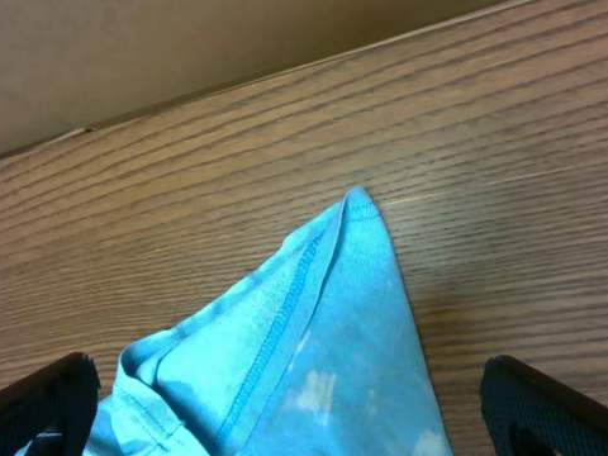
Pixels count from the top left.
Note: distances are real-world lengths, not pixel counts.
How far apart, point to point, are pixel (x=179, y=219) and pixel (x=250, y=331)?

75 mm.

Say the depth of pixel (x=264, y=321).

206 mm.

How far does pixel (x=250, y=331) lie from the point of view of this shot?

207 mm.

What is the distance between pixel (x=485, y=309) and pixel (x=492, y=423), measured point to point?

100 mm.

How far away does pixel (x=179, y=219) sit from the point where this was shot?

230 mm.

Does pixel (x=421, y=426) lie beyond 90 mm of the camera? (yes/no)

Yes.

